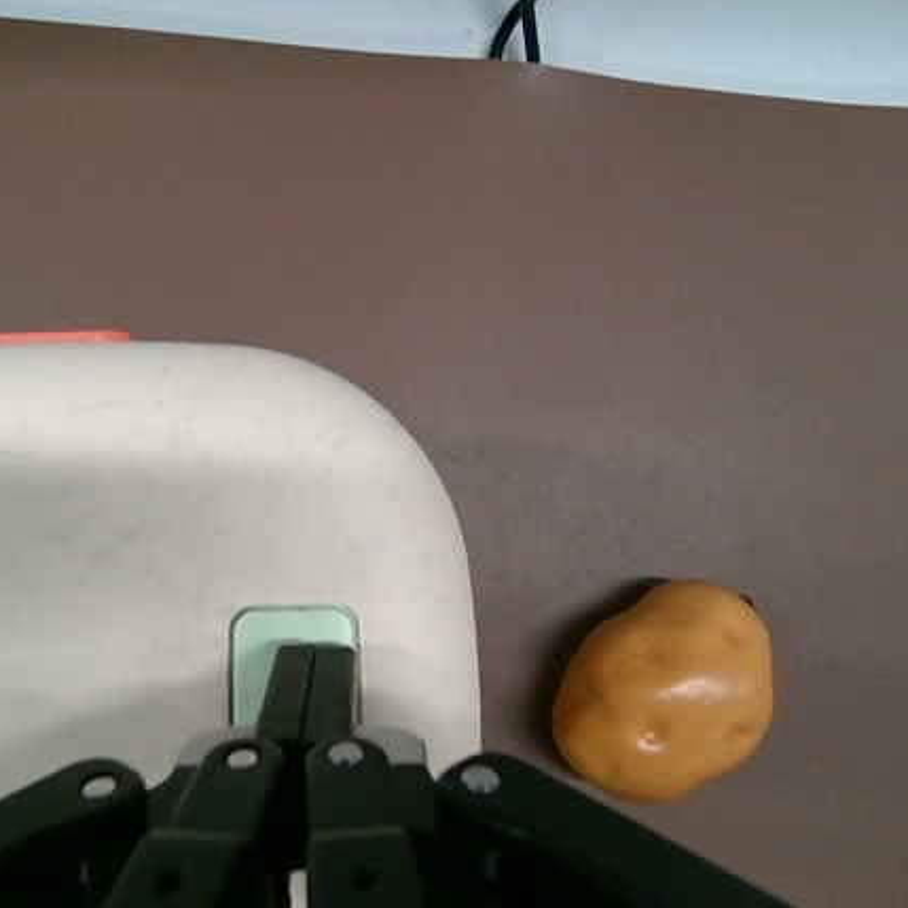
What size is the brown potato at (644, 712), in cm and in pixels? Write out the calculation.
Physical size ≈ 9.3 cm
Opposite edges: (568, 765), (768, 626)
Size in pixels = √((768 - 568)² + (765 - 626)²) = 244 px
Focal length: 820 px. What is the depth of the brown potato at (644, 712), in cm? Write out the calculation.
Depth = focal length × physical size / size in pixels = 820 × 9.3 / 244 = 31.3 cm
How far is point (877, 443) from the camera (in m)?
0.36
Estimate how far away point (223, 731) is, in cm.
12.4
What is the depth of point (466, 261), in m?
0.37
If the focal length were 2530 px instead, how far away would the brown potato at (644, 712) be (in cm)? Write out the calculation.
Depth = focal length × physical size / size in pixels = 2530 × 9.3 / 244 = 96.4 cm
